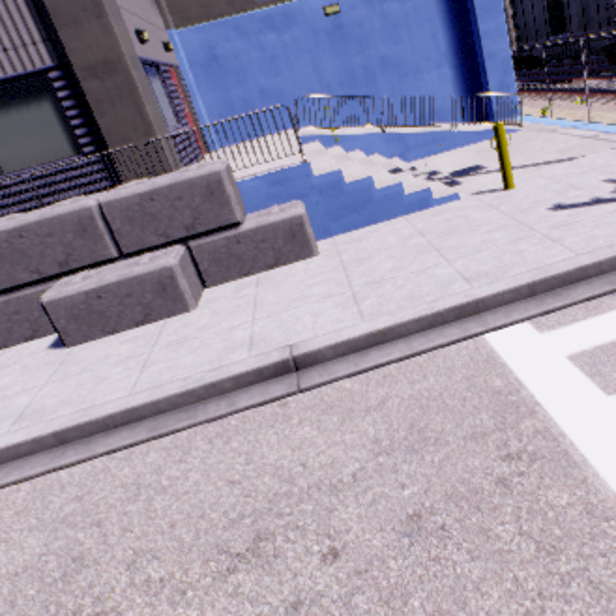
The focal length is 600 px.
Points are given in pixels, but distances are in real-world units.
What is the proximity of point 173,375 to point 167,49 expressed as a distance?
42.0 ft

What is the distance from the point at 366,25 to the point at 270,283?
13106 millimetres

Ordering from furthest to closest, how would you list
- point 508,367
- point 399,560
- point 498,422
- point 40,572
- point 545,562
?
point 508,367 → point 40,572 → point 498,422 → point 399,560 → point 545,562

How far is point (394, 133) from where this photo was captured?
55.7ft

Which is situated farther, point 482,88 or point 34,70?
point 482,88

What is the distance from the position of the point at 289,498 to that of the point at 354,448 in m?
0.72

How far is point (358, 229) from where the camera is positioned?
36.9 ft

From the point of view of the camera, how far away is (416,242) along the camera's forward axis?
30.7ft

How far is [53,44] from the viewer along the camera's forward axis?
11752mm

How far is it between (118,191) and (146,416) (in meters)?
4.40

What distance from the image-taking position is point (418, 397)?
5598 mm

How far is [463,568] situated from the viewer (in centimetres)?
357

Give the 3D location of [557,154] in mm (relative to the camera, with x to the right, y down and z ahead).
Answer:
(5596, -3441, 12755)

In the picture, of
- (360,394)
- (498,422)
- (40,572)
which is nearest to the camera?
(498,422)

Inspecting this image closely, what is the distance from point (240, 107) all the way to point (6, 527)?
16.4 meters

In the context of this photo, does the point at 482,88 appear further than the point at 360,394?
Yes

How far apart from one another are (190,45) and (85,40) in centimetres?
854

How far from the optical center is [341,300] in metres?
7.96

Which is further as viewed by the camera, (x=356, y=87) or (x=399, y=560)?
(x=356, y=87)

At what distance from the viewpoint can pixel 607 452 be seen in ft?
13.2

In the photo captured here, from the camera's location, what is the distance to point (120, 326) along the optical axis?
31.4ft

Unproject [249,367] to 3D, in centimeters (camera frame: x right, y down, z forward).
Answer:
(-58, 67, 681)

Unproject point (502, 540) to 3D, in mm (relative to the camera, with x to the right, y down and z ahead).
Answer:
(1262, 1503, 3651)
